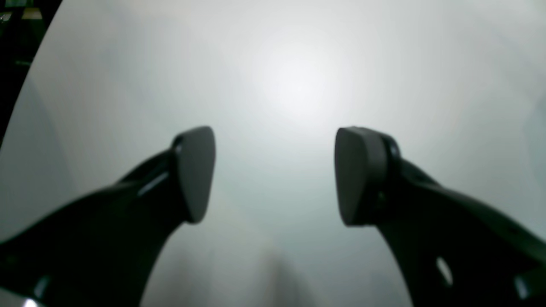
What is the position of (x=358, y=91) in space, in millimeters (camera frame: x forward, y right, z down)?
(249, 87, -69)

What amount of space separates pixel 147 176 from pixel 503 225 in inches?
3.55

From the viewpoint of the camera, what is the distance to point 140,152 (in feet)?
0.778

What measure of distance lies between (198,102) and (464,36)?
0.309 metres

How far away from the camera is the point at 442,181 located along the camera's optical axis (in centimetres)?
22.8

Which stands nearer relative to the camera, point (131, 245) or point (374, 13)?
point (131, 245)

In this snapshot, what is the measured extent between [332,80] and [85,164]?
0.895 feet

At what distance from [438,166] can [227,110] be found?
22.4 centimetres

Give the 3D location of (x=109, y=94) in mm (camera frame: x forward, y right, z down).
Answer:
(250, -182, -67)

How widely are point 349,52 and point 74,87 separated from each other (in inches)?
12.07

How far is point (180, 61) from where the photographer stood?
25.7 cm

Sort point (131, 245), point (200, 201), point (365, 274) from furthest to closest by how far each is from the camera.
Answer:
point (365, 274) → point (200, 201) → point (131, 245)

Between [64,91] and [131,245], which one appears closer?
[131,245]

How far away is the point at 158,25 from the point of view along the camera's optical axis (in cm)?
26.7

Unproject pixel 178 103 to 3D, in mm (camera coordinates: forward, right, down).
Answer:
(248, -107, -56)

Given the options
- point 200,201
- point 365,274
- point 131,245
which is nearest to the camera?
point 131,245

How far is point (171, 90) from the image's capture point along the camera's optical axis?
251 millimetres

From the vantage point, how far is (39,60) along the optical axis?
26.1 cm

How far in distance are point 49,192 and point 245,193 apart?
7.77 inches

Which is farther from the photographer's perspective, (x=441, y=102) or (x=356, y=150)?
(x=441, y=102)

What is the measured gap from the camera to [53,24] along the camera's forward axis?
27.2cm

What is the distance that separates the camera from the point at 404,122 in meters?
0.241

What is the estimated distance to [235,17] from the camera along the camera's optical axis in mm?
268
